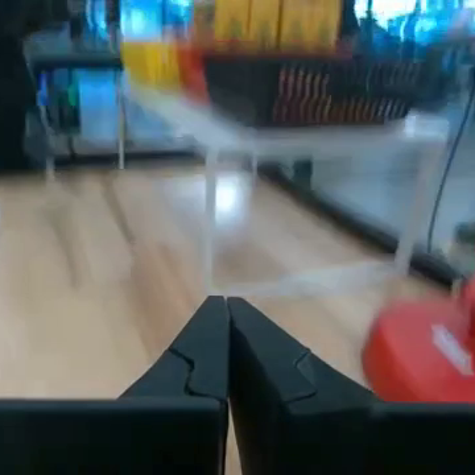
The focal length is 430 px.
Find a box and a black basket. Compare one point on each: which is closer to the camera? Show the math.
Box: pixel (260, 33), depth ≈ 37.9 cm
Black basket: pixel (271, 91), depth ≈ 27.3 cm
Depths: 27.3 < 37.9
Closer: black basket
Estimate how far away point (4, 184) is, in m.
0.591
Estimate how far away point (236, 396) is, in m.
0.085
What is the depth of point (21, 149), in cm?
61.2
